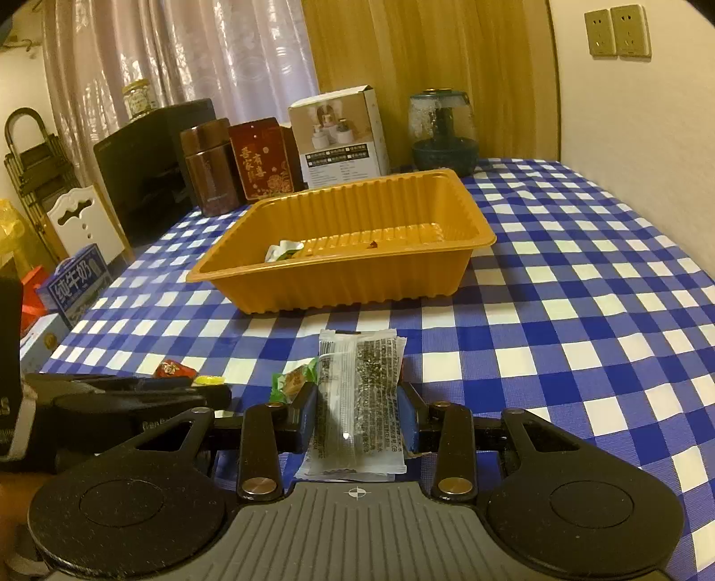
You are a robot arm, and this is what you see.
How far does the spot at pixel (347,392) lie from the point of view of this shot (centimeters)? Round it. 14 centimeters.
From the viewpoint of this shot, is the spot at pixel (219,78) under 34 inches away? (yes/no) No.
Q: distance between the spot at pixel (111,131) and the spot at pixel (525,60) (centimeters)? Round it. 202 centimeters.
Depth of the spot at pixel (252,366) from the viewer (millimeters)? 272 millimeters.
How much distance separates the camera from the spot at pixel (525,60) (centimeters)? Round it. 48 centimeters.
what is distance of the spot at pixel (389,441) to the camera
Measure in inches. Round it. 5 inches.
